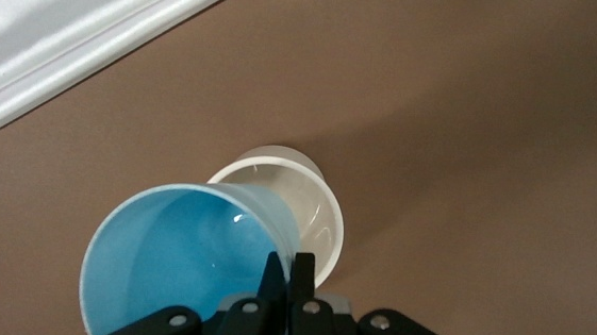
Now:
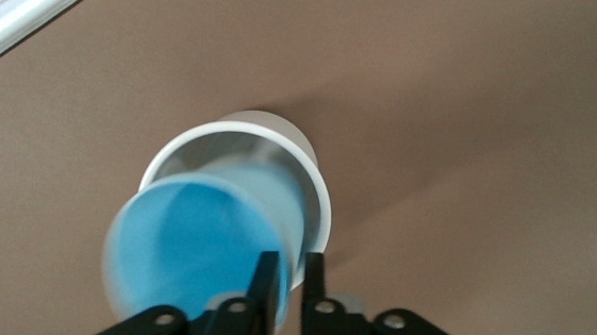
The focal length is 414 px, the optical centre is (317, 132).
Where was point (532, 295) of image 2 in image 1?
[506, 311]
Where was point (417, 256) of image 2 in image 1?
[409, 273]
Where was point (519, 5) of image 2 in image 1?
[497, 68]
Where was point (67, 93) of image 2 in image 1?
[121, 121]
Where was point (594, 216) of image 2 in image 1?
[557, 244]
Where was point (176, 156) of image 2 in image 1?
[224, 179]
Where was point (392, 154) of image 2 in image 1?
[390, 185]
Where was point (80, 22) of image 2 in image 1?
[137, 64]
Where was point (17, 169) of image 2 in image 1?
[71, 184]
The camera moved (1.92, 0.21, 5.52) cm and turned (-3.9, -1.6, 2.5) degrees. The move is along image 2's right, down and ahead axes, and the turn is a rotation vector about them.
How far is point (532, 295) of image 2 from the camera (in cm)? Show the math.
In image 1: (506, 311)
Lens distortion: small
With the camera's turn undone = (506, 311) rotated by (3.9, 1.6, -2.5) degrees = (522, 272)
Parallax in y = 272 - 295 = -23 px
Pixels from centre = 272 - 132 = 140 px
Depth = (focal length * move down - pixels from centre * move ahead) / parallax = (414 * 0.21 - 140 * 5.52) / (-23) = (86.94 - 772.8) / (-23) = -685.86 / (-23) = 29.8 cm
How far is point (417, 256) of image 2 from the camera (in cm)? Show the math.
In image 1: (409, 273)
Lens distortion: small
With the camera's turn undone = (409, 273) rotated by (3.9, 1.6, -2.5) degrees = (425, 239)
Parallax in y = 239 - 256 = -17 px
Pixels from centre = 239 - 132 = 107 px
Depth = (focal length * move down - pixels from centre * move ahead) / parallax = (414 * 0.21 - 107 * 5.52) / (-17) = (86.94 - 590.64) / (-17) = -503.7 / (-17) = 29.6 cm
